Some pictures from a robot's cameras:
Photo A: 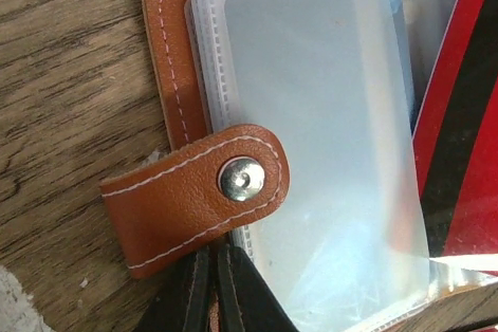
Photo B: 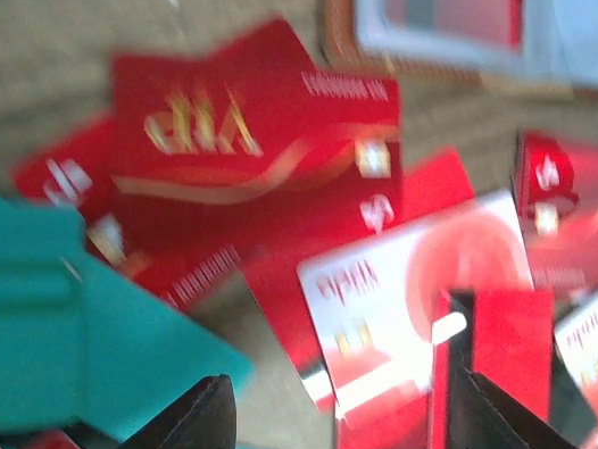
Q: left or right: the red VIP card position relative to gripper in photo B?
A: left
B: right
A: B
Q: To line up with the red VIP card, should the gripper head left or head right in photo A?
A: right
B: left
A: A
